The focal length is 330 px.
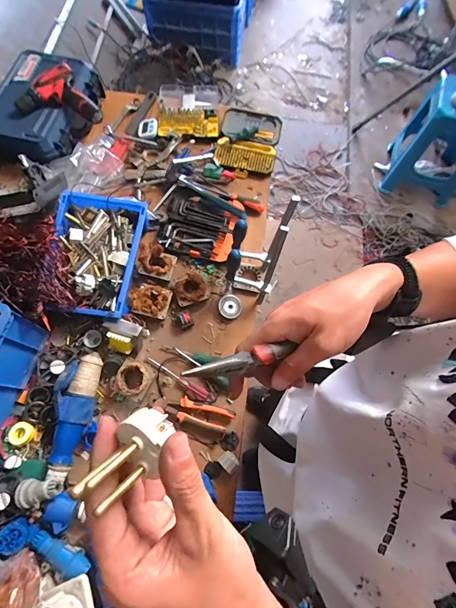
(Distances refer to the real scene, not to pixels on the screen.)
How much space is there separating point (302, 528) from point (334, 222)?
174.9 cm

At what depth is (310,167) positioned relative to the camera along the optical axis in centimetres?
211.5

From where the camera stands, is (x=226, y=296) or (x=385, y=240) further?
(x=385, y=240)

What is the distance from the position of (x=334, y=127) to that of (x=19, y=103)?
6.557 feet

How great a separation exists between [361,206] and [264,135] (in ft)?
3.56

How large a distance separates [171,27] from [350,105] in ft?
4.42

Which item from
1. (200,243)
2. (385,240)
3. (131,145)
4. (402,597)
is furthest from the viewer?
(385,240)

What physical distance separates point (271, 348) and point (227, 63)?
2804 millimetres

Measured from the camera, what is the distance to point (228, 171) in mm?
1008

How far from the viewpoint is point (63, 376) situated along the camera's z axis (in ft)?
2.38

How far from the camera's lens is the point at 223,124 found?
3.552 feet

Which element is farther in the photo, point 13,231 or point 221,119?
point 221,119

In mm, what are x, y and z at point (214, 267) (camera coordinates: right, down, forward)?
(-37, -101, 912)

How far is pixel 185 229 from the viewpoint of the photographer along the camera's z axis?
94.0 centimetres

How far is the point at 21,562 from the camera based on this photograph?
1.984 feet

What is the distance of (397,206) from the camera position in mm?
1969

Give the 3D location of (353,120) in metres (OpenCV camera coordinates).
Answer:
(0.892, -1.309, 2.363)

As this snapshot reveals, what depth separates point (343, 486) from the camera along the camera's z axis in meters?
0.35

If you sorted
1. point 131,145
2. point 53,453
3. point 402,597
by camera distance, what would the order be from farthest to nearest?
point 131,145
point 53,453
point 402,597

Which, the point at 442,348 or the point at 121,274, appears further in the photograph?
the point at 121,274

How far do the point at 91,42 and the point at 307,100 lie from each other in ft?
4.73

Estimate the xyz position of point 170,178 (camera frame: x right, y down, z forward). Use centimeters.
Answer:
(-16.9, -36.9, 98.0)

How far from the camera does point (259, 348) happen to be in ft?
0.88
